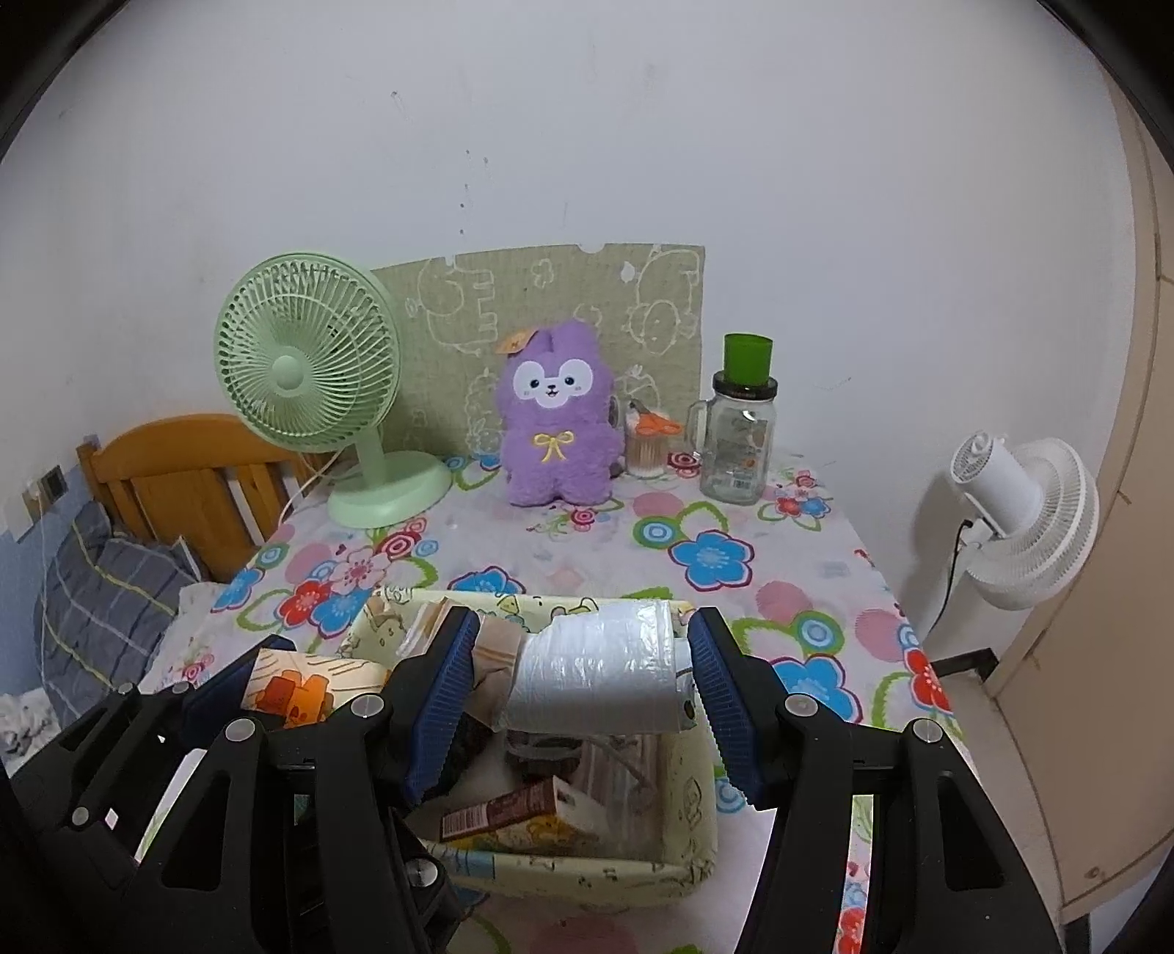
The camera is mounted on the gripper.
If this scene were split into depth-ordered layers for compositing, would the layer for the white plastic-wrapped soft pack sit below the layer for the purple plush toy? Answer in JSON.
Answer: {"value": "no"}
If the gripper ignored the item closer to the image's bottom edge, which of the green lid or the white plastic-wrapped soft pack would it pick? Answer in JSON.
Answer: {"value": "the green lid"}
At the same distance, could all of the green lid be captured in a frame sized to just contain the purple plush toy? Answer in JSON.
Answer: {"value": "yes"}
After a horizontal flip of the image, would the green lid sit on the right side of the brown packet at pixel (514,808)? Answer in JSON.
Answer: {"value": "no"}
With x counting up from the image's left edge, would assigning the purple plush toy's x to the green desk fan by mistake give an x that is too large or too small? Answer in JSON.
Answer: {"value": "too large"}
If you resized a life-size image of the purple plush toy to match the actual dimensions of the green lid, would you be enlarging it? Answer in JSON.
Answer: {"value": "no"}
